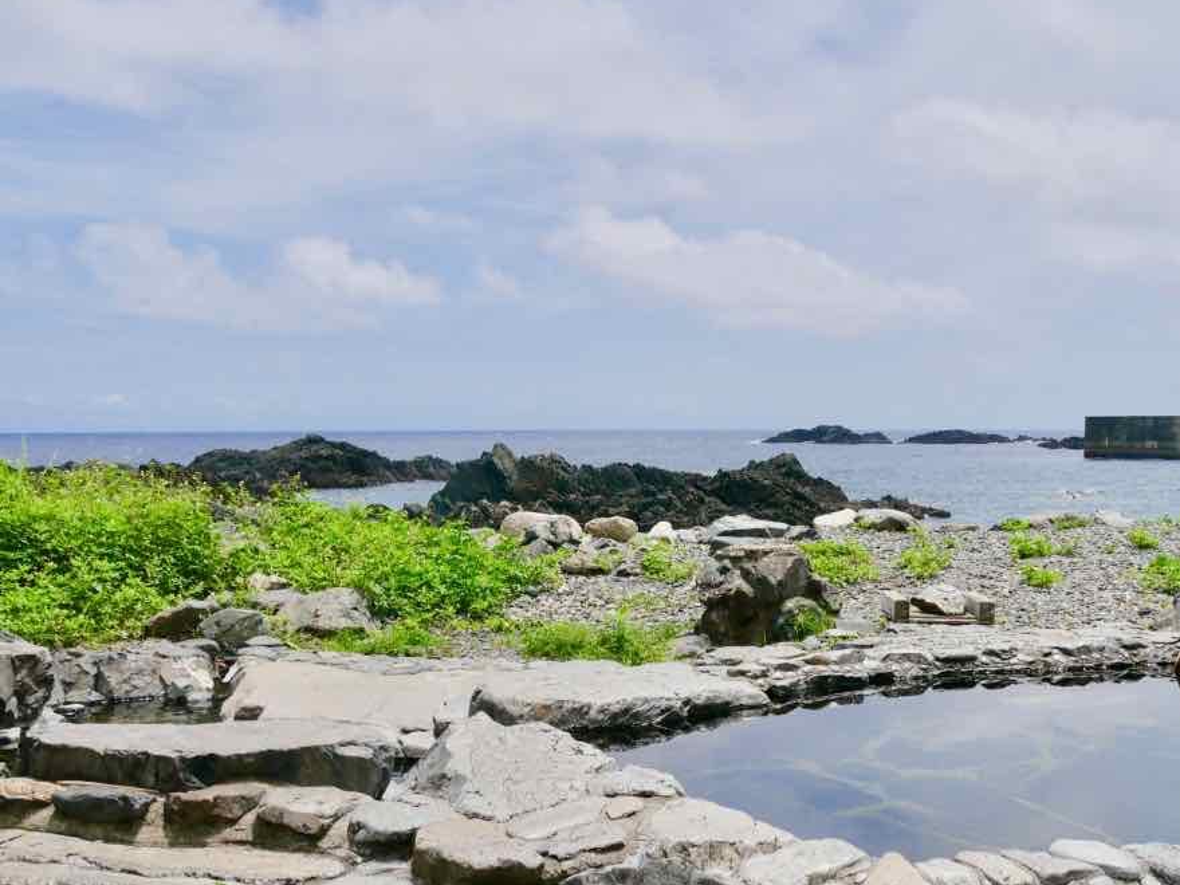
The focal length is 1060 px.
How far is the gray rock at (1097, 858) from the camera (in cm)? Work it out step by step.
Edges: (1053, 841), (1142, 874)
Real span: about 39.9 cm
Span in pixels = sqrt((1142 - 1053)^2 + (874 - 841)^2) = 95 px
Depth = focal length * real span / span in pixels = 1060 * 39.9 / 95 = 445.2 cm
